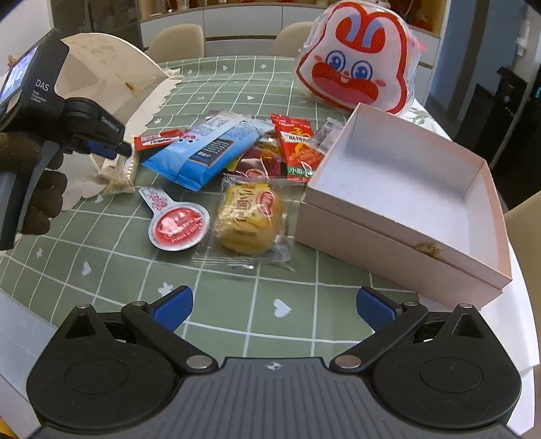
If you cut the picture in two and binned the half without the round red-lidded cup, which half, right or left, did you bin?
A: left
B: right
B
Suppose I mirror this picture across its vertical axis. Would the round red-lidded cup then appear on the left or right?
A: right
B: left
A
